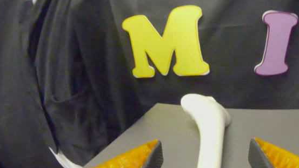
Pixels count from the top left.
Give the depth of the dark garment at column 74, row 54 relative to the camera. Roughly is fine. About 34 cm.
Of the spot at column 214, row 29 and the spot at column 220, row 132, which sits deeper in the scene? The spot at column 214, row 29.
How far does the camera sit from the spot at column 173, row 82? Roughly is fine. About 79 cm.
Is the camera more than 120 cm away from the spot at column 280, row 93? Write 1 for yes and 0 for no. 0
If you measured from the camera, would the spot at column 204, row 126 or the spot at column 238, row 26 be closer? The spot at column 204, row 126.
